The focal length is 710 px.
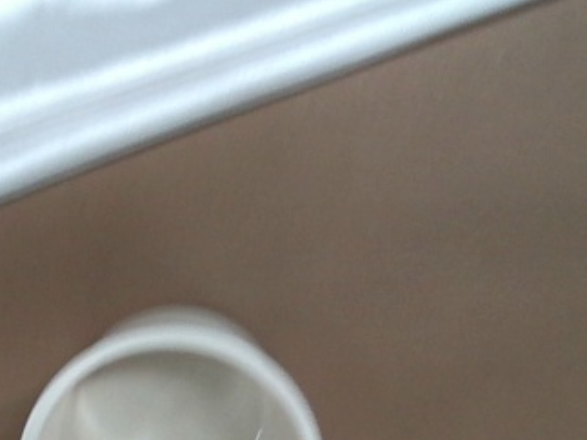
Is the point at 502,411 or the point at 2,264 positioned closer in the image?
the point at 2,264

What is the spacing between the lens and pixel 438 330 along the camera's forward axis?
30.4 centimetres

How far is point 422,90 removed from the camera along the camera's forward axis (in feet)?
0.99

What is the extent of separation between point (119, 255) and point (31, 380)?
0.07 meters

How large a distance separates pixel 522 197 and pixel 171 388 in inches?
6.52

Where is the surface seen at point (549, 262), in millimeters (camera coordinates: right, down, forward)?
(107, 19, 309)

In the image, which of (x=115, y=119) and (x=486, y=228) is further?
(x=486, y=228)

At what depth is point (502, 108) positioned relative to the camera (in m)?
0.30

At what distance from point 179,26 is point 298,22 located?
0.153 feet

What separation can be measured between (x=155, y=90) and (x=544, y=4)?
0.16 meters

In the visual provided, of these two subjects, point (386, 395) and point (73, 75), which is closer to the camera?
point (73, 75)

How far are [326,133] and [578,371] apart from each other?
0.488 ft

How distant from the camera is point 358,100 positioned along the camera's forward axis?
0.30m

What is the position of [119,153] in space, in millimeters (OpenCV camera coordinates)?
(-71, -27, 284)

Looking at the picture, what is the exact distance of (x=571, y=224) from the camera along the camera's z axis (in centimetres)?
30.9

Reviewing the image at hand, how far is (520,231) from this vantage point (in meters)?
0.31

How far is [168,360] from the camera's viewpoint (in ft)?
0.92

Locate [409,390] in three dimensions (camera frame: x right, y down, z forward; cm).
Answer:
(4.9, 7.3, 30.2)

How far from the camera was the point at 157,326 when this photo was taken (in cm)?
25.9

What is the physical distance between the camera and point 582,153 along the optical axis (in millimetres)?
310

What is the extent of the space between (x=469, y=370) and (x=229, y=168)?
0.437ft
